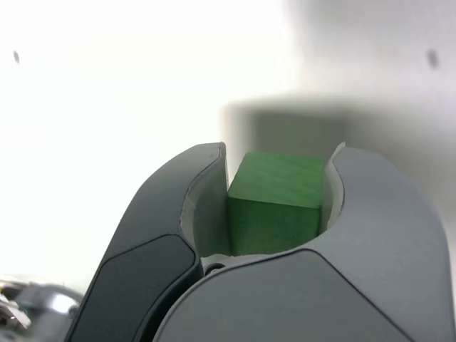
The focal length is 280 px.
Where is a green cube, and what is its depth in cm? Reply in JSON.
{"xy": [274, 192], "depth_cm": 11.8}
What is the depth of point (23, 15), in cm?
17.9
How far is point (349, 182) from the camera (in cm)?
8.2
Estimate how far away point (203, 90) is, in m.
0.179
